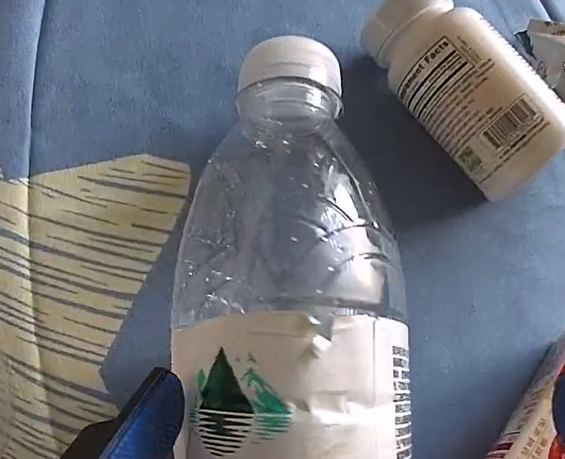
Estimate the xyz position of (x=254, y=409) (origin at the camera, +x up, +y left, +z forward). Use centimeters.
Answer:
(-3.7, 0.7, 9.5)

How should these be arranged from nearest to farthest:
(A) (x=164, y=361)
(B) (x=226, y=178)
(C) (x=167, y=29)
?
1. (B) (x=226, y=178)
2. (A) (x=164, y=361)
3. (C) (x=167, y=29)

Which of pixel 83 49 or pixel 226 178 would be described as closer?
pixel 226 178

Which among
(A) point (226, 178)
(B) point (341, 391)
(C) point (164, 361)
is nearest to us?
(B) point (341, 391)

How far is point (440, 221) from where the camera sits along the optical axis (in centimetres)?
17.6

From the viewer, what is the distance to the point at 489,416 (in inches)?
6.06

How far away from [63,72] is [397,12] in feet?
0.435

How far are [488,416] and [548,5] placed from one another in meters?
0.232

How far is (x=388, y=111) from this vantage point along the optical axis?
0.620 feet

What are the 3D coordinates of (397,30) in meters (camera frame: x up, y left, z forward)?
(0.072, -0.039, 0.160)

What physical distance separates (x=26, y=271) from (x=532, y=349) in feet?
0.615

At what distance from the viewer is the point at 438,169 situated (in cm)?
18.3

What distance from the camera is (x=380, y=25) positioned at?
0.164 metres

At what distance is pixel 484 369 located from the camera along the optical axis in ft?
0.524

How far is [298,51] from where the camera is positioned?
5.66 inches

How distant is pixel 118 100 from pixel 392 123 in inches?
4.27

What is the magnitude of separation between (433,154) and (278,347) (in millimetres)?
120

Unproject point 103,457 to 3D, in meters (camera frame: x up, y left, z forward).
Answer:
(-0.042, 0.036, 0.080)

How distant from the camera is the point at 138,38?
186 mm

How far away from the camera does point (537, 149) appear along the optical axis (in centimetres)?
14.4

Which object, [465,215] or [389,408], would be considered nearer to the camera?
[389,408]

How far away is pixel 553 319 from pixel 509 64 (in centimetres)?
10.2

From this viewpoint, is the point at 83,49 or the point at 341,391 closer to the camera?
the point at 341,391
